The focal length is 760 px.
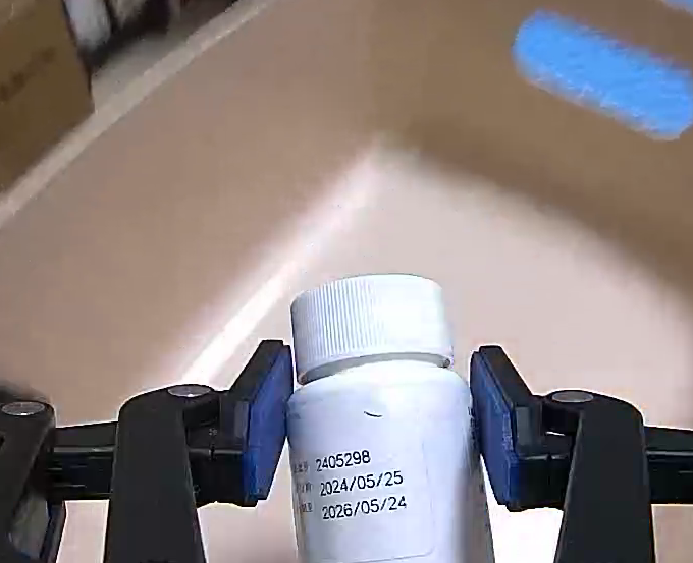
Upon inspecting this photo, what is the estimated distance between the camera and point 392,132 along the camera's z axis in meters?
0.36

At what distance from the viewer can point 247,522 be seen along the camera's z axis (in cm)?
27.1

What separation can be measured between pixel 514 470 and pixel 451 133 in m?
0.27

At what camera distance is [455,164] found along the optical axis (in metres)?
0.35

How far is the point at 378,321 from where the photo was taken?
12.7cm

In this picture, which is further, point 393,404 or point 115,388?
point 115,388

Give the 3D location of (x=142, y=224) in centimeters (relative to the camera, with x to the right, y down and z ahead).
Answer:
(-7.1, -1.9, 26.0)

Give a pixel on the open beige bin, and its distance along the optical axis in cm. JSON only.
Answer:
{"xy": [593, 249], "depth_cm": 33.2}

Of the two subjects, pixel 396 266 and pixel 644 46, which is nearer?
pixel 644 46

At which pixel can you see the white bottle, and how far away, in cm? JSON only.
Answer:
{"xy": [374, 453], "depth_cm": 11.7}

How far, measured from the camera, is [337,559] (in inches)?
4.55

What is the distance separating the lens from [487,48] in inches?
12.18

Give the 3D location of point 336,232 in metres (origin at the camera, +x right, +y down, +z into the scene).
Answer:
(-0.004, -0.022, 0.348)

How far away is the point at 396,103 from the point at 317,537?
25.9 cm

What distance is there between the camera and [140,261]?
0.27 m

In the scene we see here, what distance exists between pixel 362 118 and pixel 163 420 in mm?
269

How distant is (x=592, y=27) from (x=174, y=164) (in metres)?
0.17

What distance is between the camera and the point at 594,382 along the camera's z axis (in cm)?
30.0

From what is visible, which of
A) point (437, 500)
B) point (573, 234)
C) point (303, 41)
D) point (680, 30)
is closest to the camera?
point (437, 500)
